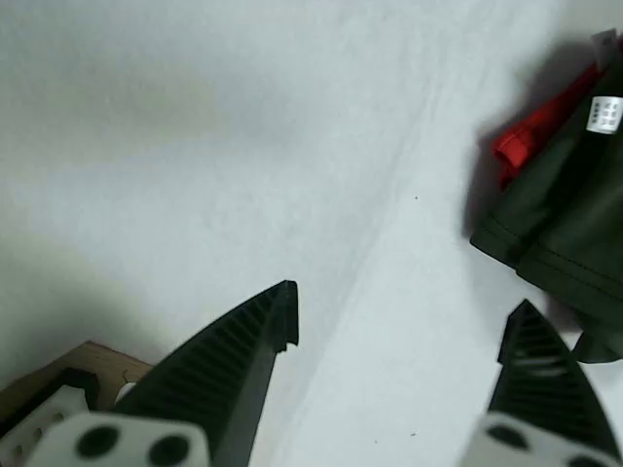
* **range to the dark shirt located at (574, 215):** 19.2 centimetres
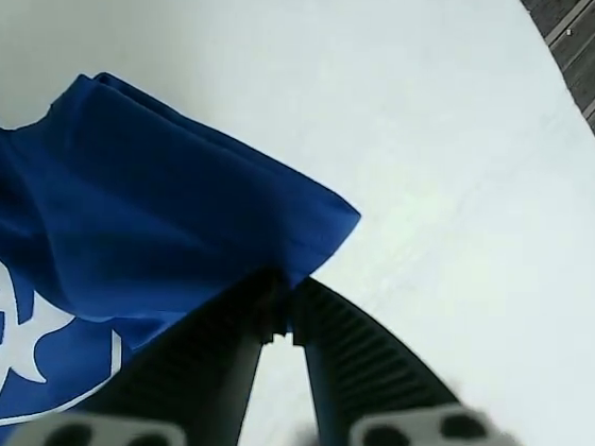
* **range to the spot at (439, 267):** 32.4 centimetres
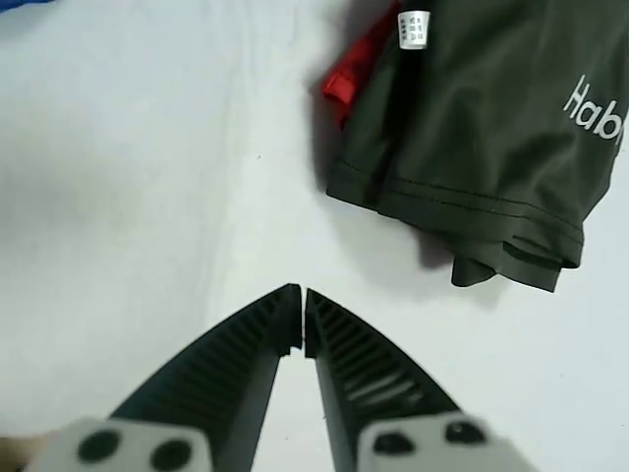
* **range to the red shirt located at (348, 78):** 19.3 centimetres
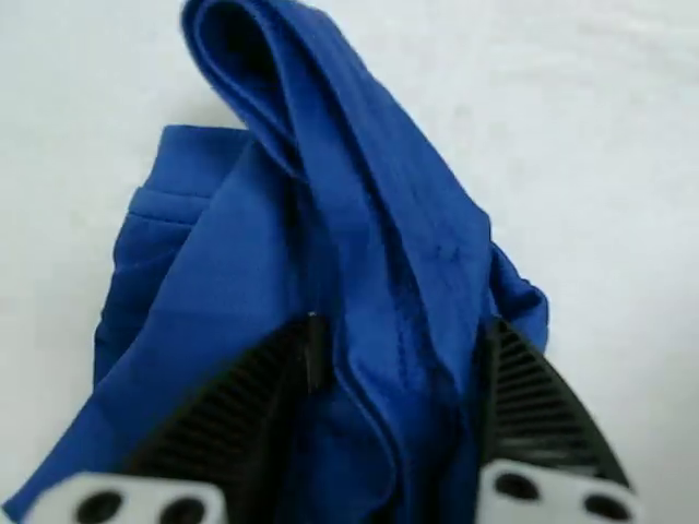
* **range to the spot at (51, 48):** 12.2 centimetres
